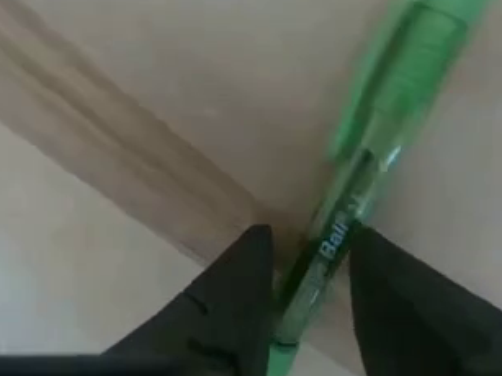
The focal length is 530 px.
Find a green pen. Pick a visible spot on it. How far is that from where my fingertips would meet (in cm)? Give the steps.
Where the fingertips would meet: pixel (310, 245), depth ≈ 10.9 cm
Green pen: pixel (437, 13), depth ≈ 9.0 cm
Forward = object depth - fingertip depth = 9.0 - 10.9 = -1.9 cm
Right of the fingertips ≈ 2.0 cm
Down from the fingertips ≈ -4.3 cm
Straight-line distance = √(forward² + right² + down²) = √((-1.9)² + 2.0² + (-4.3)²) = 5.1 cm
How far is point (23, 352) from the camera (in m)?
0.103
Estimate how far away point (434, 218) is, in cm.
10.0
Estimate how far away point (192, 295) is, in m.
0.074
